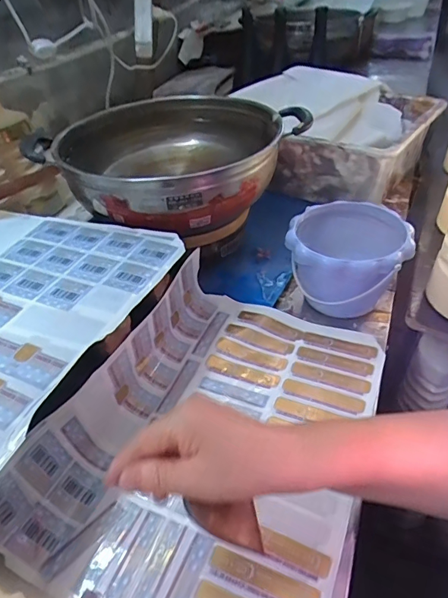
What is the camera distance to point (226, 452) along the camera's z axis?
30.7 cm

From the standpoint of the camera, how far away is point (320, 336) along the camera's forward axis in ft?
1.951

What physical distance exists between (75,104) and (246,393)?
1.114 metres

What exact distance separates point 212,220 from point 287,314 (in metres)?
0.168

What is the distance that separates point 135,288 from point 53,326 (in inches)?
3.64

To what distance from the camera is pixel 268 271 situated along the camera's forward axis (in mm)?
701

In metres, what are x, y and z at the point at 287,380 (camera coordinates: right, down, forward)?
(0.077, 0.100, 0.541)

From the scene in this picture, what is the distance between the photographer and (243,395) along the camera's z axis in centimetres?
52.5

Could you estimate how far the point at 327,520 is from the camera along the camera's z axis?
407 mm

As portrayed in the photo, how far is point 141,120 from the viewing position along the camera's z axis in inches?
33.64

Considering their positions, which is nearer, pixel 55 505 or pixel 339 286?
pixel 55 505

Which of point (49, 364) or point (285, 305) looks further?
point (285, 305)

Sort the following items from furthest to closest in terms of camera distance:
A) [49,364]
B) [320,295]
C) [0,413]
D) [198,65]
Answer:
1. [198,65]
2. [320,295]
3. [49,364]
4. [0,413]

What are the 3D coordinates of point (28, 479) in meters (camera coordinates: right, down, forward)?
(-0.182, 0.168, 0.412)

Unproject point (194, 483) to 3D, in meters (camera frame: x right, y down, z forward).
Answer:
(-0.020, 0.128, 0.307)

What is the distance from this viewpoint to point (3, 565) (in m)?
0.382

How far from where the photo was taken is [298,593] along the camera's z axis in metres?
0.370

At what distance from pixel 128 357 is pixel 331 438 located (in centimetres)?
25.8

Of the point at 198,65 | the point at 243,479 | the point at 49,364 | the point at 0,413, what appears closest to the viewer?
the point at 243,479

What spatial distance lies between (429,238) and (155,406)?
50.3 cm

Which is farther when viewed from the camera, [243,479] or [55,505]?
[55,505]

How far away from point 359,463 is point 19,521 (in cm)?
30.7

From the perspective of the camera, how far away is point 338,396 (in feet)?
1.693
